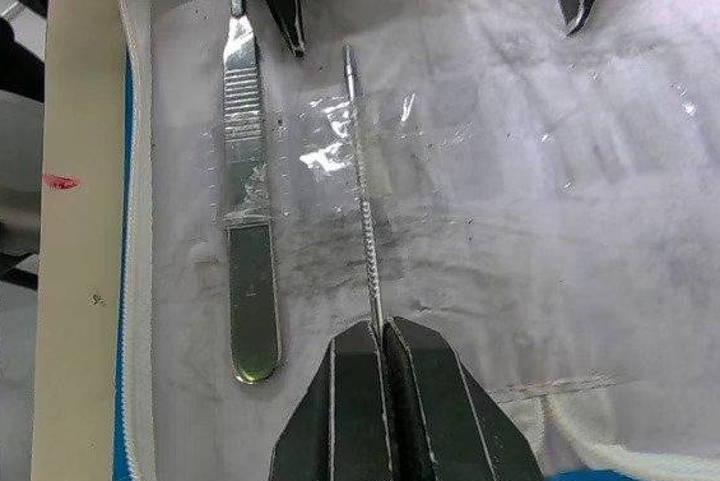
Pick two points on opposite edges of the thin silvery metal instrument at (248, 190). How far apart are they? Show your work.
Actual span ≈ 1.0 cm
Opposite edges: (225, 192), (266, 190)
Apparent span = √((266 − 225)² + (192 − 190)²) = 41 px
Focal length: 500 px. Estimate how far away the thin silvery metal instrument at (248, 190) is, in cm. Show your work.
Depth = focal length × actual span / apparent span = 500 × 1.0 / 41 = 12.2 cm
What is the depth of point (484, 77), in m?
0.132
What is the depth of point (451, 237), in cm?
11.7
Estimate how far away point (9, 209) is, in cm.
26.4
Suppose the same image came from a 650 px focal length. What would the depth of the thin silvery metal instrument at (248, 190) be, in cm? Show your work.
Depth = focal length × actual span / apparent span = 650 × 1.0 / 41 = 15.9 cm
